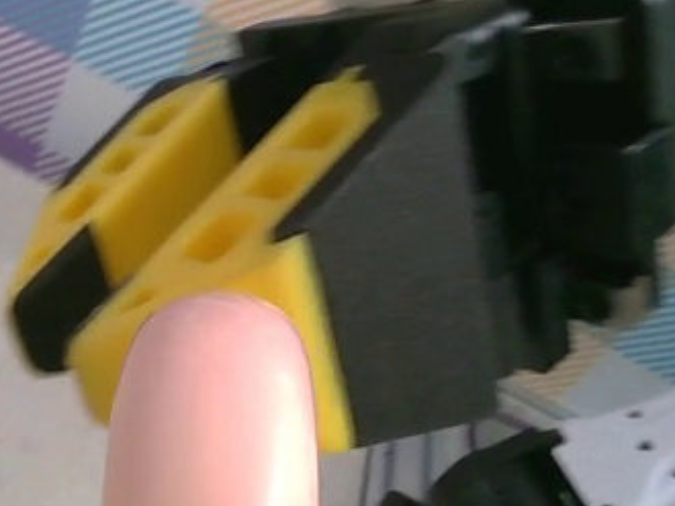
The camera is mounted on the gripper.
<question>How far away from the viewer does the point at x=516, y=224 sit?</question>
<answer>It's about 14.5 cm away.</answer>
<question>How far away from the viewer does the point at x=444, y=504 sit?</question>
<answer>It's about 41.4 cm away.</answer>
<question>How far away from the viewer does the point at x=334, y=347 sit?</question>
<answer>It's about 11.2 cm away.</answer>
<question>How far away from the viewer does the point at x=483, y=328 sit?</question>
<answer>It's about 13.3 cm away.</answer>
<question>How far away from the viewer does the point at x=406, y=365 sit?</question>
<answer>It's about 12.2 cm away.</answer>
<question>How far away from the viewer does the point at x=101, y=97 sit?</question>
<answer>It's about 68.0 cm away.</answer>
